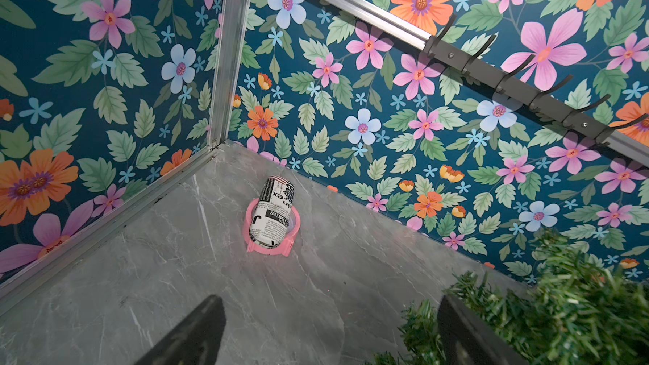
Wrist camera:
**Question:** Distance of the pink holder at (x=295, y=223) from the lens in centimeters?
**Answer:** I'd estimate 47.2cm.

**Question:** Identify whether the pink holder at (x=295, y=223) is left or right of the gripper in the image.
**Answer:** Should be left.

